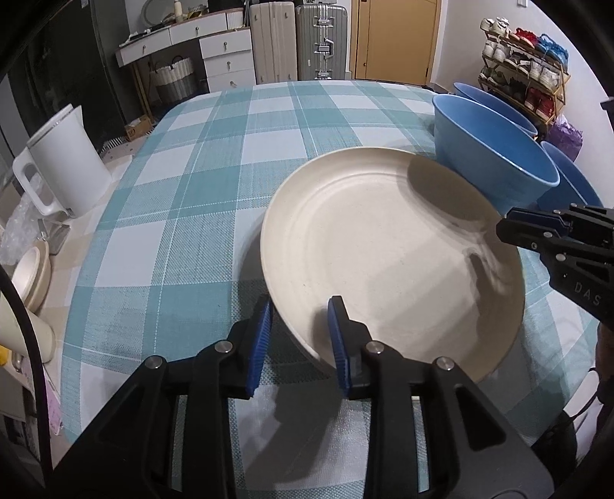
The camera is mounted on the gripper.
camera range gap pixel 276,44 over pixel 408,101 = 94 centimetres
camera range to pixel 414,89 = 54 centimetres
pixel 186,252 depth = 21 centimetres
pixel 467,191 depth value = 19 centimetres
